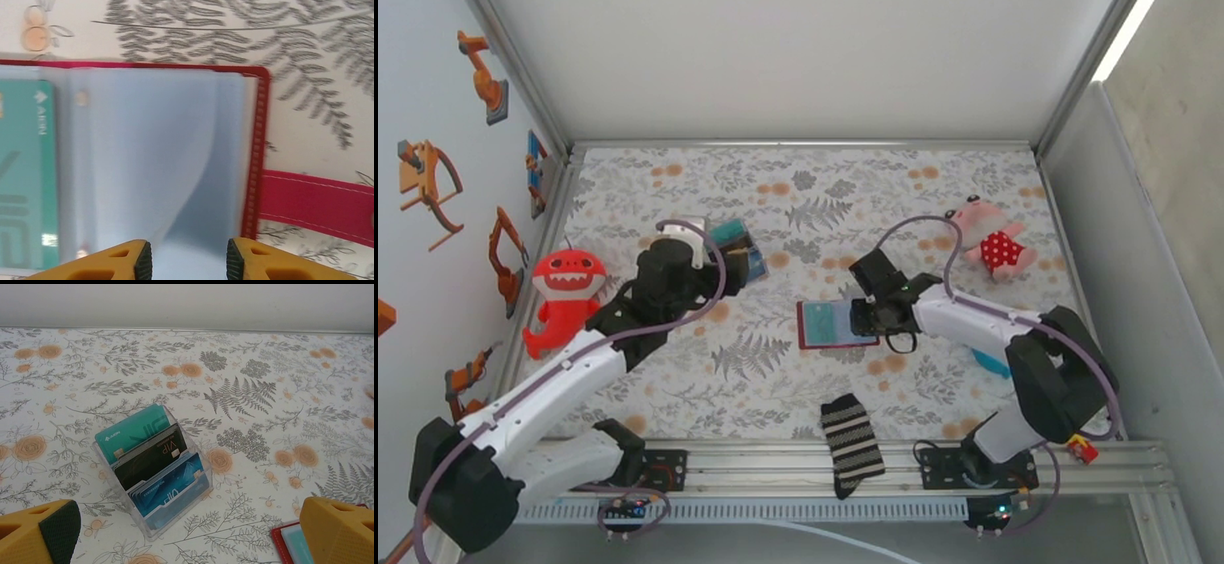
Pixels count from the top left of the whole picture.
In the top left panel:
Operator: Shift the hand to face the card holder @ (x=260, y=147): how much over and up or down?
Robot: Right: 0.030 meters, up: 0.023 meters.
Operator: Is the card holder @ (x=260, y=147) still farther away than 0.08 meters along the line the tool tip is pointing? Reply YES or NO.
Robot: NO.
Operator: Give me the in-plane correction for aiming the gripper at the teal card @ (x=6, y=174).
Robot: Left: 0.082 meters, up: 0.009 meters.
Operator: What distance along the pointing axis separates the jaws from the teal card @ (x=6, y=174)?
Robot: 0.037 meters.
